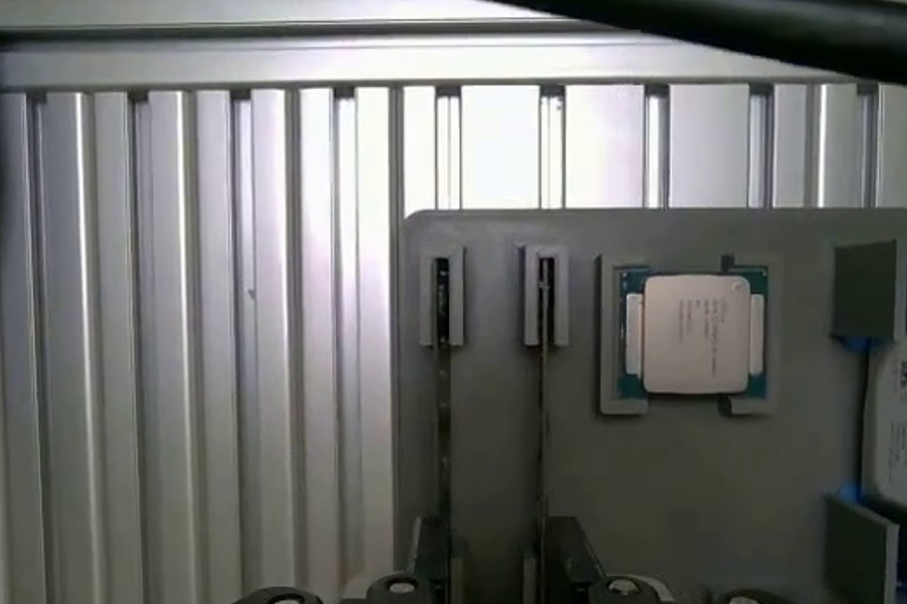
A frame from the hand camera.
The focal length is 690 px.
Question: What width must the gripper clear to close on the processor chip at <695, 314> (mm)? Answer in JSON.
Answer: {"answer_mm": 38}

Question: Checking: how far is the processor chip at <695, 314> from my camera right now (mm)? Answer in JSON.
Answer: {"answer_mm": 241}

